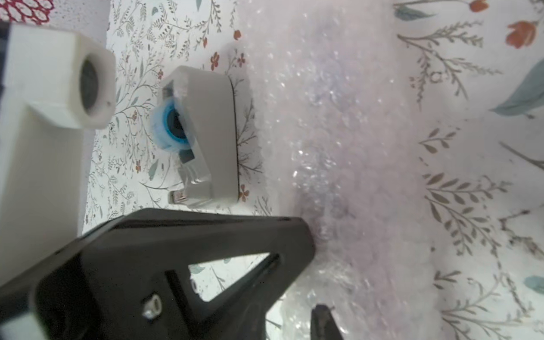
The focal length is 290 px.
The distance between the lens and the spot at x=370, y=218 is 5.0 inches.
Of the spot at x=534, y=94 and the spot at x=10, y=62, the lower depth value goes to the spot at x=10, y=62.
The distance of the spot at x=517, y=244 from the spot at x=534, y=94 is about 2.4 inches.
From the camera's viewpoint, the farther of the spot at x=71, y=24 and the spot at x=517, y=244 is the spot at x=71, y=24.
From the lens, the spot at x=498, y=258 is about 5.0 inches away.
